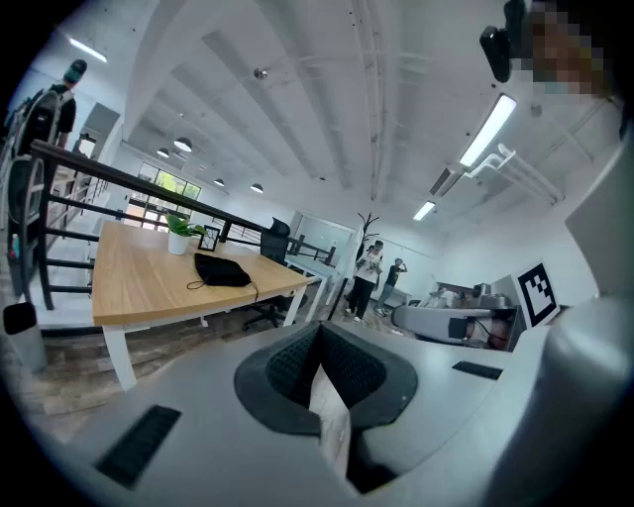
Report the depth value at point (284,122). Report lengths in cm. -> That's 308.2 cm.
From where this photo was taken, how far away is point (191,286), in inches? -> Depth: 15.5 in.
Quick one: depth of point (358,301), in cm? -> The camera is 287.7 cm from point (358,301).
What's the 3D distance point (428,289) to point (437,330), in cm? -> Roughly 570.6 cm.
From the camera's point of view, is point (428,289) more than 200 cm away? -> Yes
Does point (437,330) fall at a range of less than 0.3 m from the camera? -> Yes
